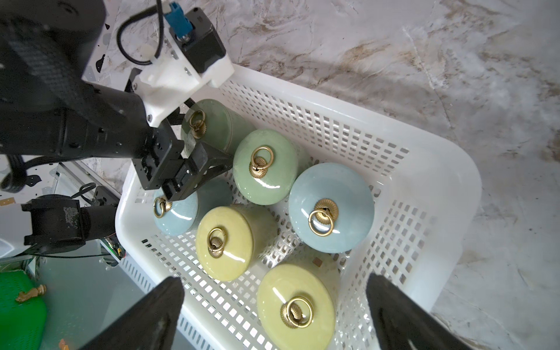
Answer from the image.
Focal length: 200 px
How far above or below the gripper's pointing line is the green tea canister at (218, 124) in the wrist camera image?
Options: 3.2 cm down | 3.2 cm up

3.2 cm up

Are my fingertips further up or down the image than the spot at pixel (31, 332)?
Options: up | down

up

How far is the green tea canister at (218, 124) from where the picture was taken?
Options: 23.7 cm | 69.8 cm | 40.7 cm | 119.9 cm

23.7 cm

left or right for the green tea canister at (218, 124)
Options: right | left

left

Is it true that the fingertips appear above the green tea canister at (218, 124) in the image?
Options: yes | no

no

